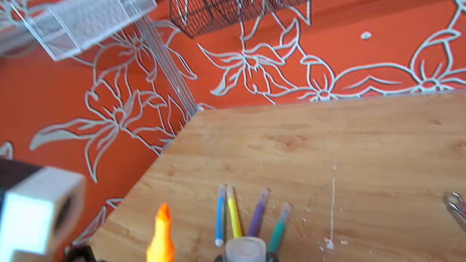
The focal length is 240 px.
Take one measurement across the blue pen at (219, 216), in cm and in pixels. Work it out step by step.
Physical span: about 13.1 cm
Opposite edges: (219, 246), (221, 184)
Apparent span = sqrt((221 - 219)^2 + (246 - 184)^2) = 62 px
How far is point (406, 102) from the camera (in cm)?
52.4
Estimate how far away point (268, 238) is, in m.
0.413
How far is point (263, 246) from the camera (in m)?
0.090
